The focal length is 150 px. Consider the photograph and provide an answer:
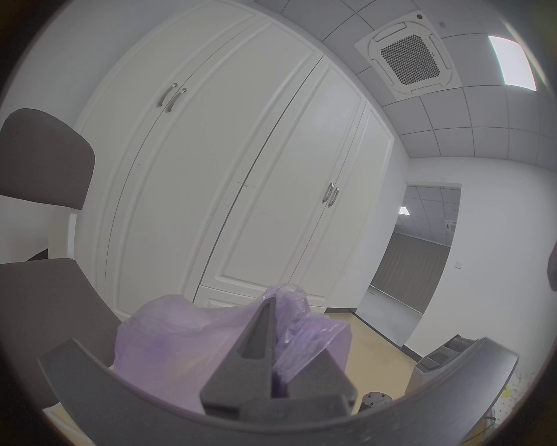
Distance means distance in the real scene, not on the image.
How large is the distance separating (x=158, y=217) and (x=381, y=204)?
2336mm

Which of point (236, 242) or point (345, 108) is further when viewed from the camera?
point (345, 108)

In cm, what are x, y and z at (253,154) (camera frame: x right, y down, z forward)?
(-9.4, -26.5, 54.0)

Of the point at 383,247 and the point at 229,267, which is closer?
the point at 229,267

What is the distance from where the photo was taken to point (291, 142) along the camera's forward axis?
589 mm

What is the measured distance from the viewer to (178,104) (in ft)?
1.270

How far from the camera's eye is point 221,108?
0.452 metres

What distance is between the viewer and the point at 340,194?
75.4 centimetres

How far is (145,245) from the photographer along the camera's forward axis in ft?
1.434

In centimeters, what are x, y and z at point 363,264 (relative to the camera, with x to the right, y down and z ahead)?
(120.1, 58.6, 192.4)

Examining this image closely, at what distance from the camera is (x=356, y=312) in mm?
2206

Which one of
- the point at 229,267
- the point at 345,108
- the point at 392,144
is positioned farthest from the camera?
the point at 392,144

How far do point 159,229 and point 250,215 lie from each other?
34.7 cm

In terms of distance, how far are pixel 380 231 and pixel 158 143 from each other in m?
2.509

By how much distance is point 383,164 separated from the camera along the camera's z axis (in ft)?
2.861

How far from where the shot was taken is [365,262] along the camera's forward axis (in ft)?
6.370

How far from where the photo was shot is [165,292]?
1.618 ft

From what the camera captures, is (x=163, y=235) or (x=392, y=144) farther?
(x=392, y=144)

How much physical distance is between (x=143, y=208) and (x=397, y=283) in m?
6.704

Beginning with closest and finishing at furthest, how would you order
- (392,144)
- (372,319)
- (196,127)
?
(196,127) → (392,144) → (372,319)

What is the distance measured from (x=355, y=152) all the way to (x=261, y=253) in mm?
745

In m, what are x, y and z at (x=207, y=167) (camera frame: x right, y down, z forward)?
(-0.252, -0.198, 0.483)

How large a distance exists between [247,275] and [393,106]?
2.655m
